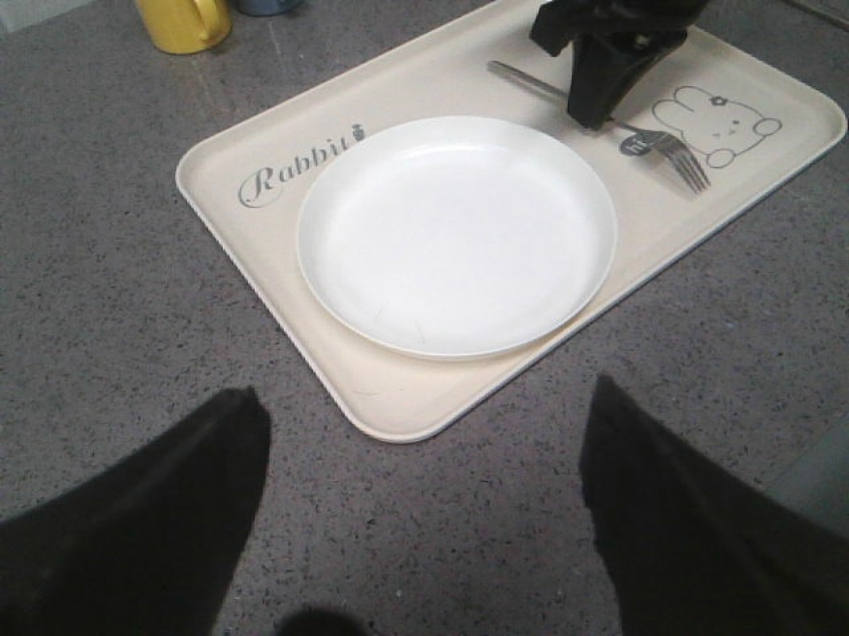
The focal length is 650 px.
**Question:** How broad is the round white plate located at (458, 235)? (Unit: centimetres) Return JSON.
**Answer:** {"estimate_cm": 18.1}

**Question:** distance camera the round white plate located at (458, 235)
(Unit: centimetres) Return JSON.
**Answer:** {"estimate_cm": 39.2}

